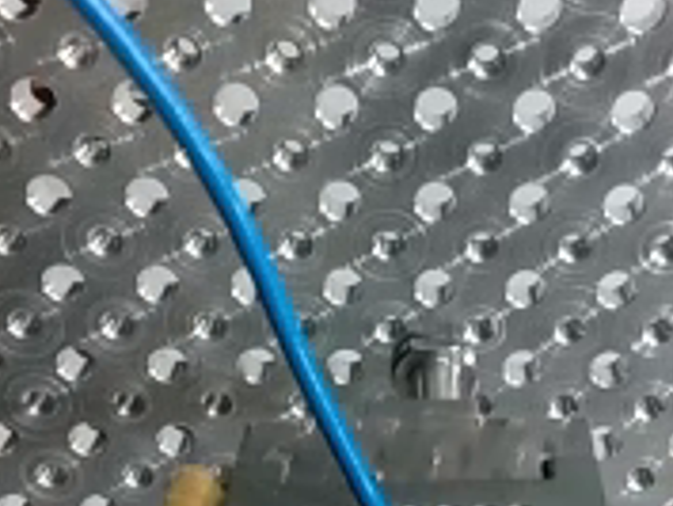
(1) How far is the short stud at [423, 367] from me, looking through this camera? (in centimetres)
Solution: ~25.0 centimetres
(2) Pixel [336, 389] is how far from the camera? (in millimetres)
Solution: ~262 millimetres
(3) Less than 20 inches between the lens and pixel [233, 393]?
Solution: yes
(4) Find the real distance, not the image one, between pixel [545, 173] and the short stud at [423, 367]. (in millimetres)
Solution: ~50 millimetres
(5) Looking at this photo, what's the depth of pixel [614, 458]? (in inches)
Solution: ~10.4 inches
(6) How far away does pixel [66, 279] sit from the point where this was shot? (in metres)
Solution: ~0.256 metres
